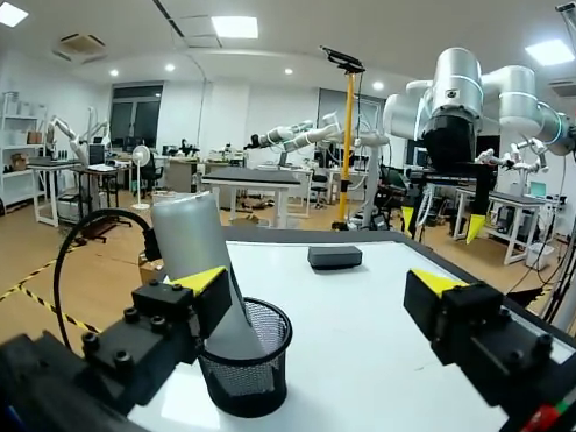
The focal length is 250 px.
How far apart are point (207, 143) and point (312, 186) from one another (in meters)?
2.42

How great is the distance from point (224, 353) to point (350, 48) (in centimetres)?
383.9

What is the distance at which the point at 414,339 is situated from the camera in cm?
27.9

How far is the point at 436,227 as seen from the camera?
360.5 cm

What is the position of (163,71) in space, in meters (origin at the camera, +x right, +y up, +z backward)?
(-2.730, 2.857, -4.011)

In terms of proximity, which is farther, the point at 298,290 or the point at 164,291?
the point at 298,290

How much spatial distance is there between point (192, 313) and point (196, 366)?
0.690 feet

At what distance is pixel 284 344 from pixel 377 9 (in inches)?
115.18

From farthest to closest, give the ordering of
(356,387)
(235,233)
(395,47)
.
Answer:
(395,47), (235,233), (356,387)

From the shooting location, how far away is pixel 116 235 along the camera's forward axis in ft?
7.46

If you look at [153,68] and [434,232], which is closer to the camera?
[434,232]

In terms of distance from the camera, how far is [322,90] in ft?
15.99

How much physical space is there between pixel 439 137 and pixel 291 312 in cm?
32.9

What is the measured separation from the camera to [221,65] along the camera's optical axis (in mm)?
3799

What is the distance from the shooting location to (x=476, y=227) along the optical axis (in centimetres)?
24.9

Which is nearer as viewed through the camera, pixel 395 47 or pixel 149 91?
pixel 395 47

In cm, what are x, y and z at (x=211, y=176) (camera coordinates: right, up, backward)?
(-55.1, 26.8, -167.8)

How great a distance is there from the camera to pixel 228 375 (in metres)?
0.16

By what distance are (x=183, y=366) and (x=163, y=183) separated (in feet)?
16.59

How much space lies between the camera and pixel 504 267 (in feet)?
6.40

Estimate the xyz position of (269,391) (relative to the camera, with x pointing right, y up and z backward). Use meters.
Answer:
(-0.023, -0.163, -0.184)

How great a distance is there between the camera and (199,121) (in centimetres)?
485.8

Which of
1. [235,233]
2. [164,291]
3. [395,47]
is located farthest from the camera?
[395,47]
